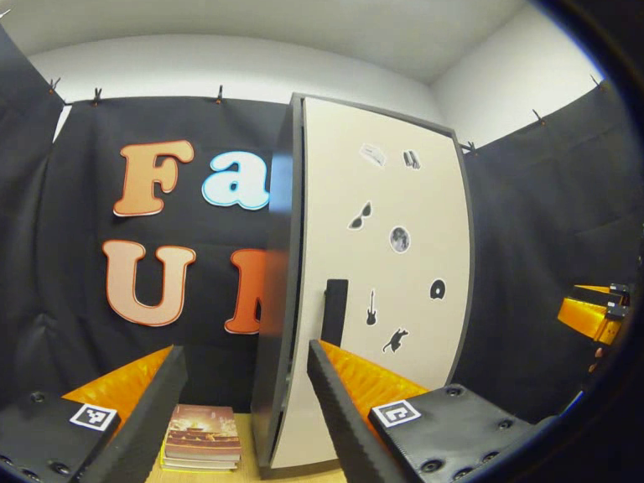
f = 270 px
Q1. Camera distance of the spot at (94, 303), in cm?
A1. 62.7 cm

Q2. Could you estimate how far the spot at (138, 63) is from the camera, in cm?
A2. 126.3 cm

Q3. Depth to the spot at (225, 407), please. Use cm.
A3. 61.3 cm

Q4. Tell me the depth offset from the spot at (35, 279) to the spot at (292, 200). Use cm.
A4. -6.7 cm

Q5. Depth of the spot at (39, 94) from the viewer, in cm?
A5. 39.7 cm

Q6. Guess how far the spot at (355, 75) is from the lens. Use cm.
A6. 192.1 cm

